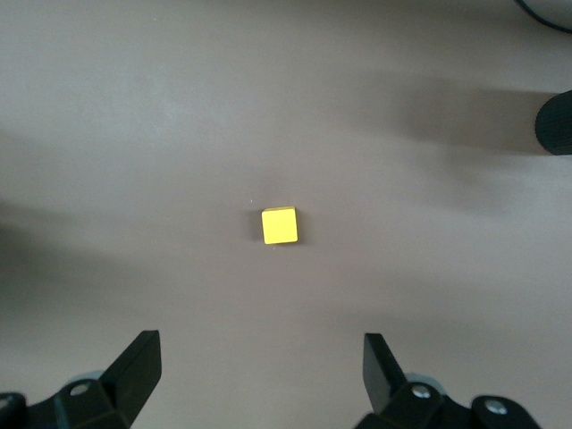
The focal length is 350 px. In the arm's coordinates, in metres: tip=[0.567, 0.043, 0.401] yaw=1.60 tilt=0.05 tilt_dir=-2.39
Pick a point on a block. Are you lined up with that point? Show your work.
Block: pixel (279, 221)
Where the gripper would land: (286, 236)
Error right in the picture ≈ -0.010 m
Error up in the picture ≈ 0.023 m
Picture right, in the arm's axes = (cos(yaw), sin(yaw)) = (cos(1.60), sin(1.60)) = (-0.029, 1.000)
Picture up, in the arm's axes = (-sin(yaw), cos(yaw)) = (-1.000, -0.029)
Move = error right · picture right + error up · picture up = -0.010 · (-0.029, 1.000) + 0.023 · (-1.000, -0.029) = (-0.023, -0.011) m
Target = tip + move = (0.567, 0.043) + (-0.023, -0.011) = (0.544, 0.032) m
Length of the move = √((-0.023)² + (-0.011)²) = 0.025 m
Lined up (within 0.02 m)? 0.025 ≥ 0.02, so no
